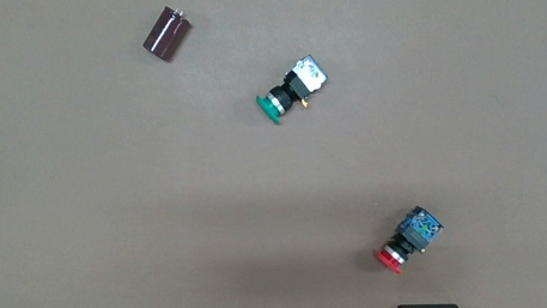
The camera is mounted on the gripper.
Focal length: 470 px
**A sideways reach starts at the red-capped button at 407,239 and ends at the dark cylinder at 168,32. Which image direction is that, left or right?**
left

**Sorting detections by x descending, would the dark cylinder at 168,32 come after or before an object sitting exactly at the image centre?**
after

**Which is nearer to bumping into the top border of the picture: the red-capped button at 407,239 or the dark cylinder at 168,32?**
the dark cylinder

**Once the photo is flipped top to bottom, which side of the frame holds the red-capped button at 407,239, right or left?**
right

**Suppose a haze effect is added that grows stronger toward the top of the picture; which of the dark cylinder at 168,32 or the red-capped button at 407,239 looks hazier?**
the dark cylinder

